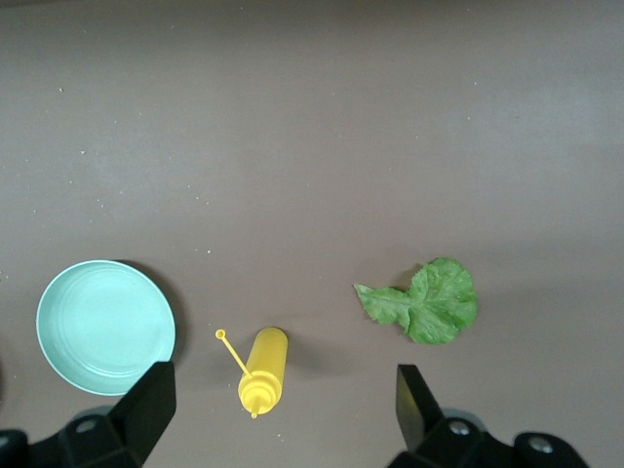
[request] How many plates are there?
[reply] Just one
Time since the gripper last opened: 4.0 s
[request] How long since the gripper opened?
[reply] 4.0 s
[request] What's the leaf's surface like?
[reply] It is crinkled, with paler veins running through it.
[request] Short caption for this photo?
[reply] Toy-like items before a robot gripper
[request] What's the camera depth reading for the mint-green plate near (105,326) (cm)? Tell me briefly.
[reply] About 55.0cm.
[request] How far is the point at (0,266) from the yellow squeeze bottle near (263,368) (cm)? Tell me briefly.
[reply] It's about 43.9cm.
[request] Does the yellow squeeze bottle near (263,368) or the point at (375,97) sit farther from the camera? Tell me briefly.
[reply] The point at (375,97), by depth.
